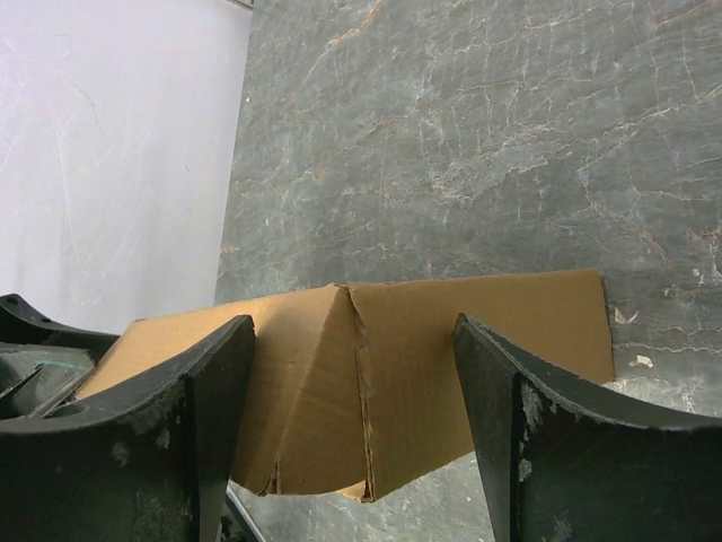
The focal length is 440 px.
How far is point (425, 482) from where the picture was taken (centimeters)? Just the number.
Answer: 34.0
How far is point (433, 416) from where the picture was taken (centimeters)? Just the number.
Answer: 14.1
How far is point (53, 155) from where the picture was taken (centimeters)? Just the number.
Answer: 60.6
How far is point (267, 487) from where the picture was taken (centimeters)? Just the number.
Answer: 10.8
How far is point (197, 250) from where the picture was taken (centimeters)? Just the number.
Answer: 74.4
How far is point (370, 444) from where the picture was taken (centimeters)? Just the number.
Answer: 12.3
